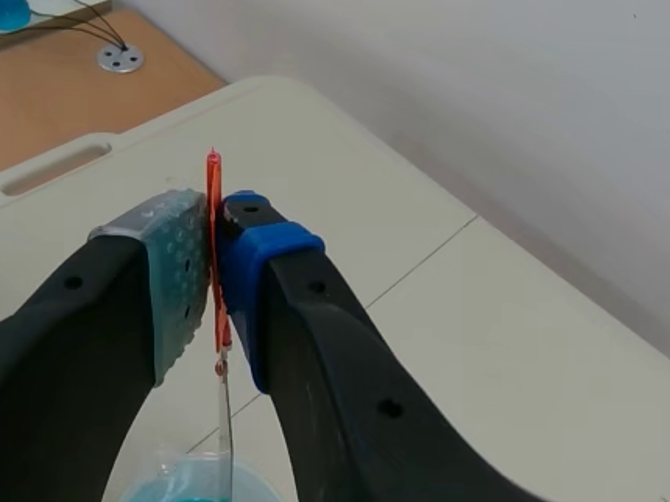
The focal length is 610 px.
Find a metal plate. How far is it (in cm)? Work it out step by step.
Position in the image: (119, 61)
Edge pixels: (98, 58), (144, 58)
Size in the image = 144 - 98 = 46 px
Real size ≈ 7.2 cm
Depth = focal length * real size / size in the image = 610 * 7.2 / 46 = 95.5 cm
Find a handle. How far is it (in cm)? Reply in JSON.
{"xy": [56, 162], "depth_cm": 54.9}
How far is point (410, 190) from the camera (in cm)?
57.2
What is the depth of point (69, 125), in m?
0.881
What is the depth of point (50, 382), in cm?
7.5
